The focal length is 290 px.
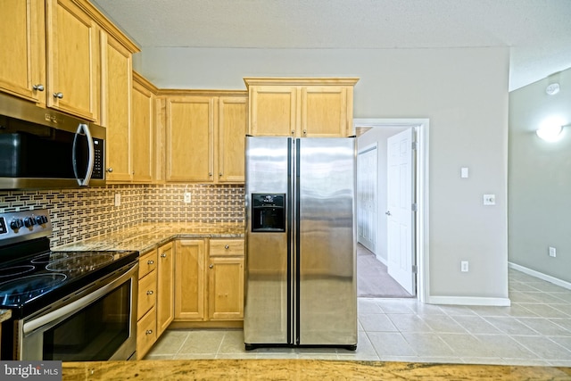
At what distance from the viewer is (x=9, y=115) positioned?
1285 millimetres

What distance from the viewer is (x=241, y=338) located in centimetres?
252

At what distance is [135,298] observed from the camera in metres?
1.88

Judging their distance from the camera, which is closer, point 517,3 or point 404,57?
point 517,3

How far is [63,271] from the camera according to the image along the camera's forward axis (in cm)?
145

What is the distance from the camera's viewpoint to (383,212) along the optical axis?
5.18 meters

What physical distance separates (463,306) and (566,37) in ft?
9.78

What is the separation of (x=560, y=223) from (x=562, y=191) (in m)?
0.42

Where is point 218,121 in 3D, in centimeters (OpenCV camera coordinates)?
(-69, -71, 296)

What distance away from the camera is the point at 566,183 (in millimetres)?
3656

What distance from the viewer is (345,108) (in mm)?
2717

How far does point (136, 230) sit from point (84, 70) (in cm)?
150

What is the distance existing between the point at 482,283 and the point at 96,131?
12.8ft

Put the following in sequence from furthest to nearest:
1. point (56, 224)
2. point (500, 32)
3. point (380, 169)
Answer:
point (380, 169), point (500, 32), point (56, 224)

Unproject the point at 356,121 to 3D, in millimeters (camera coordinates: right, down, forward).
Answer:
(782, -758, 3178)

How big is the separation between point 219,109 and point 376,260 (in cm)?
377

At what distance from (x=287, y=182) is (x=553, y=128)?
385cm

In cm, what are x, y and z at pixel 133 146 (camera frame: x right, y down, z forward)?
(-130, -37, 246)

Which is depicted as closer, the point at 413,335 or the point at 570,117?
the point at 413,335

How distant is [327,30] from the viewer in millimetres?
2854

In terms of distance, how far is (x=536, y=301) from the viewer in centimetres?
328

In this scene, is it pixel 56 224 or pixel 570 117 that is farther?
pixel 570 117

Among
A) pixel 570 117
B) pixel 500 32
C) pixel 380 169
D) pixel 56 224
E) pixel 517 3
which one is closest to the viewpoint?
pixel 56 224
